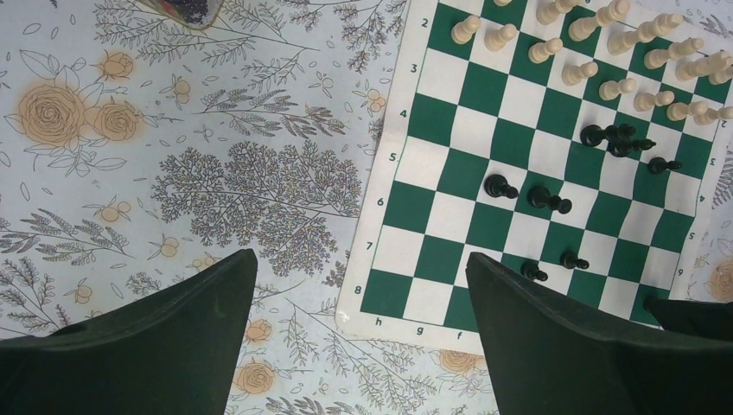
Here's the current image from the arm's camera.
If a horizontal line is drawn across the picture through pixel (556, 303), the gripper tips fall above it.
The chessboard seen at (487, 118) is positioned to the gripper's right.
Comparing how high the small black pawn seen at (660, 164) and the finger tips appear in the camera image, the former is higher.
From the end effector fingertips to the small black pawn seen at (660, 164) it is 337 mm.
